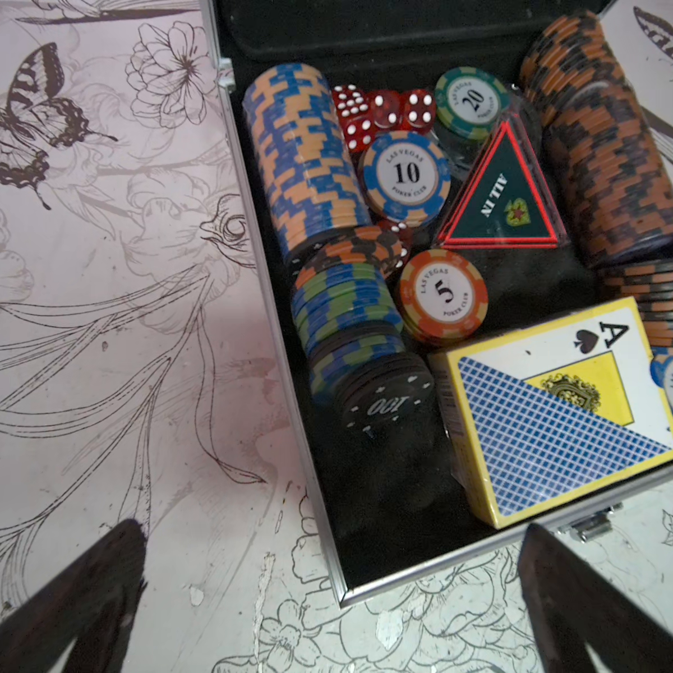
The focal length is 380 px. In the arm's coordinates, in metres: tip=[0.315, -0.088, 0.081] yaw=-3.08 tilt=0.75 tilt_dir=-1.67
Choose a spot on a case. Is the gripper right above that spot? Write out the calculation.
Case: at (374, 45)
Where the gripper would land: (318, 514)
Offset right in the image ≈ 0.023 m
Offset up in the image ≈ 0.185 m
Image right, in the arm's axes = (cos(yaw), sin(yaw)) = (cos(-3.08), sin(-3.08)) = (-0.998, -0.062)
Image up, in the arm's axes = (-sin(yaw), cos(yaw)) = (0.062, -0.998)
Move = offset right × image right + offset up × image up = 0.023 × (-0.998, -0.062) + 0.185 × (0.062, -0.998) = (-0.011, -0.186) m
Target = tip + move = (0.315, -0.088) + (-0.011, -0.186) = (0.304, -0.274) m
Distance to move = √((-0.011)² + (-0.186)²) = 0.186 m
Lined up (within 0.02 m)? 0.186 ≥ 0.02, so no
